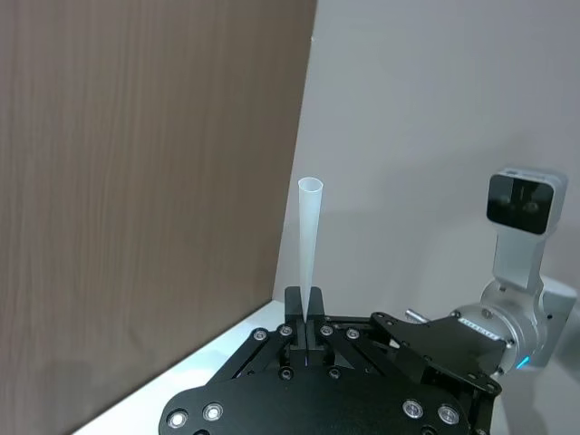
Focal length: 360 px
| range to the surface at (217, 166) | 562 millimeters |
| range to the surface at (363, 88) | 704 millimeters |
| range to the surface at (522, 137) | 611 millimeters |
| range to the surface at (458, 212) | 678 millimeters |
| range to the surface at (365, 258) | 771 millimeters |
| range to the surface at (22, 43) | 293 millimeters |
